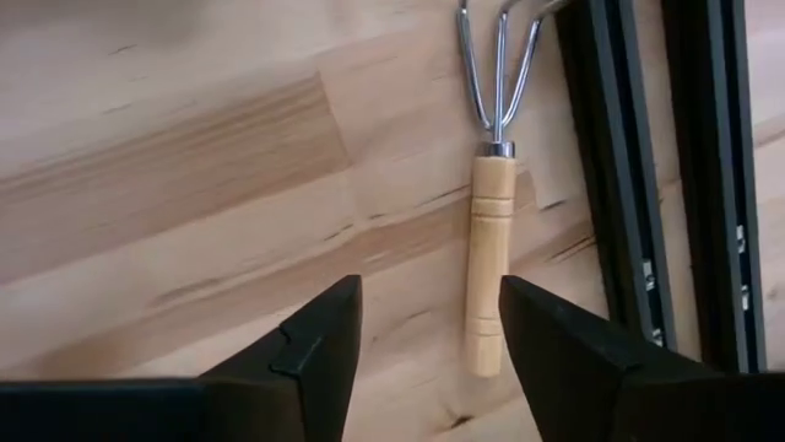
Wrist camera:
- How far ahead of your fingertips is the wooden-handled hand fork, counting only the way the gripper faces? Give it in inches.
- 2.6in
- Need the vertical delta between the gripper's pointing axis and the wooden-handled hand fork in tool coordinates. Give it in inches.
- up: 0.8in
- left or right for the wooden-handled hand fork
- right
